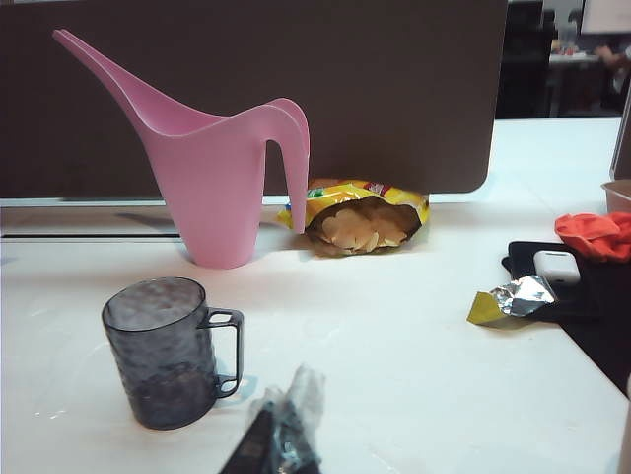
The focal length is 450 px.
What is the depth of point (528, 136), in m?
1.197
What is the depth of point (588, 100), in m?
3.422
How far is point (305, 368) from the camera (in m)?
0.418
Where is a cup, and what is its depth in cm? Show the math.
Pixel: (187, 387)
Endpoints: (159, 279), (203, 414)
Apparent size = √((203 - 159)² + (414 - 279)²) = 142 px
Actual size ≈ 11.8 cm
Depth = focal length · actual size / apparent size = 450 · 11.8 / 142 = 37.4 cm
